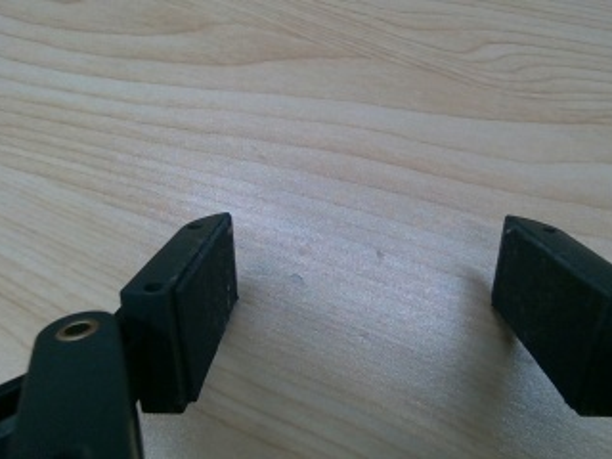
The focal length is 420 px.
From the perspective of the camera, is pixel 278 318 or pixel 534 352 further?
pixel 278 318

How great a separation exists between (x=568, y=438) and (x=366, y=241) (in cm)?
6.4

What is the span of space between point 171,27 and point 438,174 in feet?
0.37

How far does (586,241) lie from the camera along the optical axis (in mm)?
107

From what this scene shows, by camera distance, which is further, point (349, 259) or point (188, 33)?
point (188, 33)

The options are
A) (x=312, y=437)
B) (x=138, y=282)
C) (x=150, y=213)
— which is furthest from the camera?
(x=150, y=213)

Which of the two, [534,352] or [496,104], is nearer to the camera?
[534,352]

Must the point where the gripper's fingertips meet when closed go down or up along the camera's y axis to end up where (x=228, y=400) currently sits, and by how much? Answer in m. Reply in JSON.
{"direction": "down", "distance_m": 0.032}

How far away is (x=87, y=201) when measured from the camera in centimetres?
12.2

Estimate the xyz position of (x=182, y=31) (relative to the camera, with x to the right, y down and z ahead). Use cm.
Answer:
(-4.5, -7.3, 15.6)

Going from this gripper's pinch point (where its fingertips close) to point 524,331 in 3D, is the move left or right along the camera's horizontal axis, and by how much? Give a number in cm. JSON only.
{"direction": "right", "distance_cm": 2.6}

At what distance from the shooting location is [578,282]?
2.43 inches

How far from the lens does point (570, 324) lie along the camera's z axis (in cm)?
6.3

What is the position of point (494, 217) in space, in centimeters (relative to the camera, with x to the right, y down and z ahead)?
(5.3, -0.3, 11.3)

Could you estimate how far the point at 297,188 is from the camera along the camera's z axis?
121 mm

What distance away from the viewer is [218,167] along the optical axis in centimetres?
12.6

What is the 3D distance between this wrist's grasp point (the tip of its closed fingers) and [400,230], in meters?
0.01

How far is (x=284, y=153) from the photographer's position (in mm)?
127

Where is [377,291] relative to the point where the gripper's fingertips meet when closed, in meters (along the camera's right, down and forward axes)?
(0.002, 0.009, -0.007)

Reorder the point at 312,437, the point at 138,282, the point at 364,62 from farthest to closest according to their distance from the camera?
the point at 364,62, the point at 312,437, the point at 138,282

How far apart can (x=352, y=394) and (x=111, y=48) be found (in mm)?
143

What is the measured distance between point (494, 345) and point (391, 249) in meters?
0.03

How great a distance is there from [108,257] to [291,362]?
2.24 inches

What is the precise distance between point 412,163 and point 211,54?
8.2 cm

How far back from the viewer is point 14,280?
11.2cm

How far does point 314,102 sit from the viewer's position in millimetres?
136

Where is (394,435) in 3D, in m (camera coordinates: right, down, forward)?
(0.019, 0.045, 0.089)
